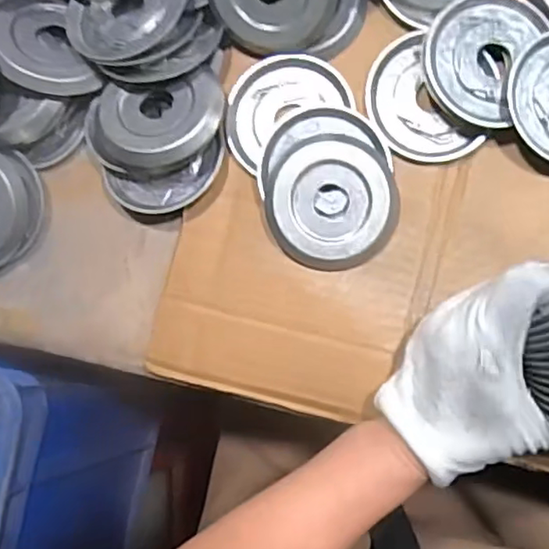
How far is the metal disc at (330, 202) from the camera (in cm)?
40.2
